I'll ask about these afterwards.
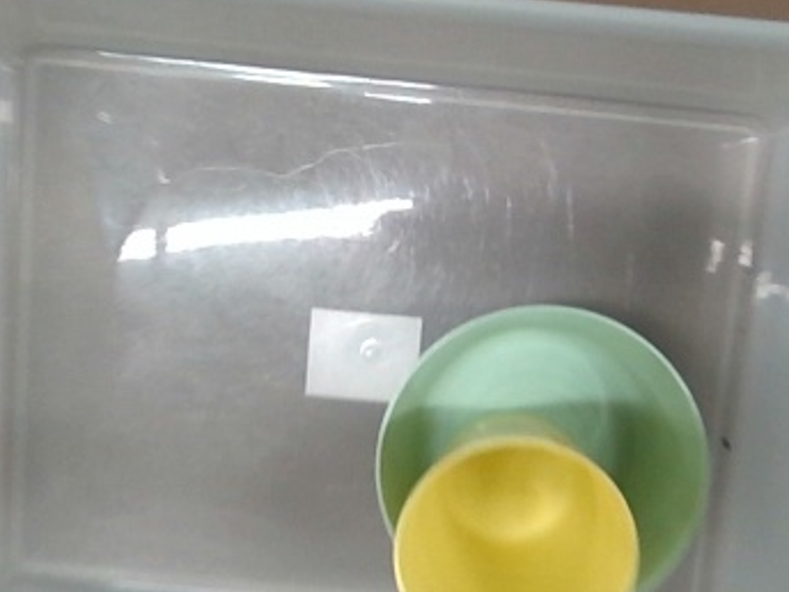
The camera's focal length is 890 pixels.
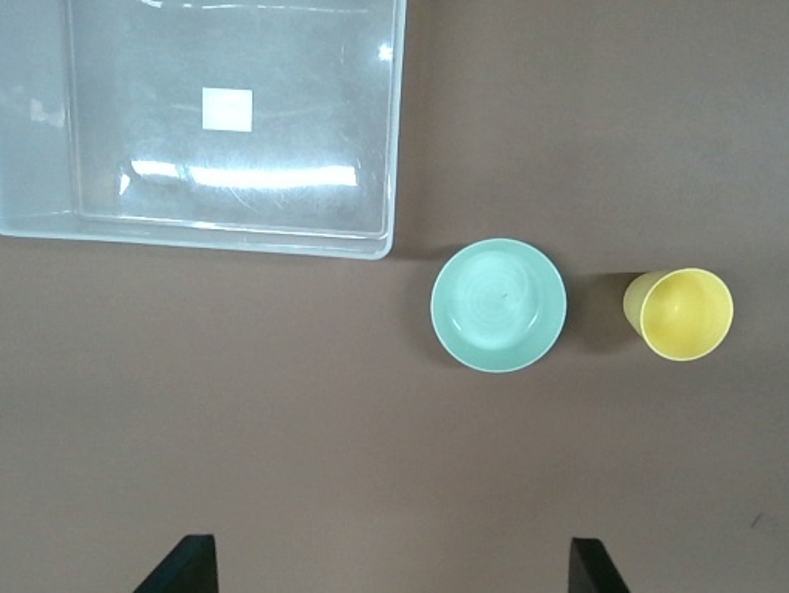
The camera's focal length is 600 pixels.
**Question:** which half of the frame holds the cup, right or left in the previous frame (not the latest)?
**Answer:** Right

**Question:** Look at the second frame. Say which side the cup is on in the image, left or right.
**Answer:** Right

